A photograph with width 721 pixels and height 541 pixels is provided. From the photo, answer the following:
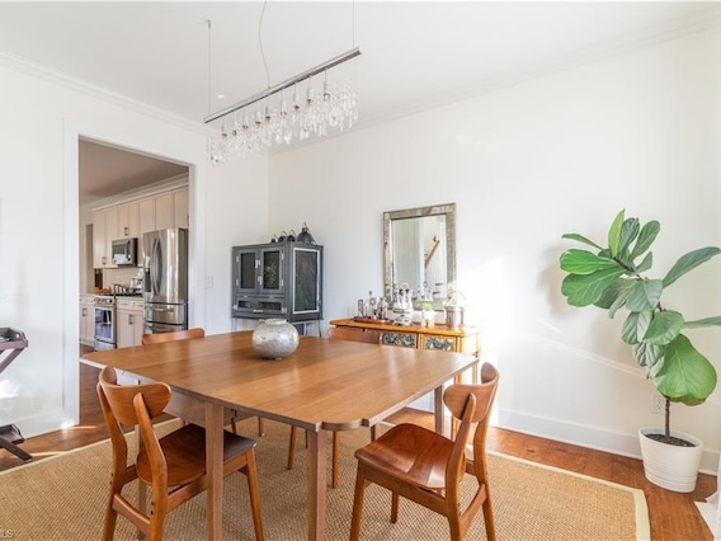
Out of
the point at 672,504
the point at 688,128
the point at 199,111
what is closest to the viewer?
the point at 672,504

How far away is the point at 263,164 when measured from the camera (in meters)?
4.62

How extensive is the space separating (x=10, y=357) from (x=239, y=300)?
1998 millimetres

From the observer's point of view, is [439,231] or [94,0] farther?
[439,231]

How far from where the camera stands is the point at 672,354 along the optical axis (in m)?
1.97

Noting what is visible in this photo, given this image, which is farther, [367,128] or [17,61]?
[367,128]

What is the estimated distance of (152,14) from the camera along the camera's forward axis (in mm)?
2269

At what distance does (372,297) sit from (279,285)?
3.19 ft

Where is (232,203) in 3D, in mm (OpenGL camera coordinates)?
(-1449, 758, -4264)

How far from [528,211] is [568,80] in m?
0.98

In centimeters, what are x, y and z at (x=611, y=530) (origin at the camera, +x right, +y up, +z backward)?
(117, -121, -171)

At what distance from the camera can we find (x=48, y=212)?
293 cm

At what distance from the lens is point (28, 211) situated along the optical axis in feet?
9.30

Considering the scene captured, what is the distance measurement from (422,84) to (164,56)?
1.95 metres

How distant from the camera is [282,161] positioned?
177 inches

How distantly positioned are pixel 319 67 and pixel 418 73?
4.52 ft

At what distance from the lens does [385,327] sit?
10.1 feet

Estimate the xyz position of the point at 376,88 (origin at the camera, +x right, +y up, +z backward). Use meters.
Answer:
(0.14, 1.53, -3.13)

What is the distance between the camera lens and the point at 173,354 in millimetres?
1845

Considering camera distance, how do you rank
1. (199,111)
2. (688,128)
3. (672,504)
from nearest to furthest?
(672,504), (688,128), (199,111)

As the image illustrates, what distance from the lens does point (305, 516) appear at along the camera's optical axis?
1.83m

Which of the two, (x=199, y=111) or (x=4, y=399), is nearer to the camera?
(x=4, y=399)

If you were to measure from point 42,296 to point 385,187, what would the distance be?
296 centimetres
